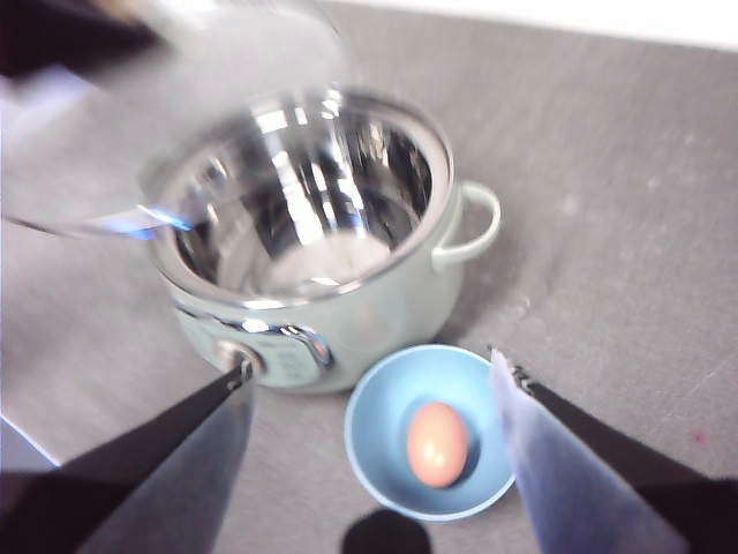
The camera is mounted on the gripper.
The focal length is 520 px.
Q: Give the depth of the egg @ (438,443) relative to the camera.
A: about 351 millimetres
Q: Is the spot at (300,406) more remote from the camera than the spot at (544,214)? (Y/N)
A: N
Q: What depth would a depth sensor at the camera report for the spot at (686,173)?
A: about 525 millimetres
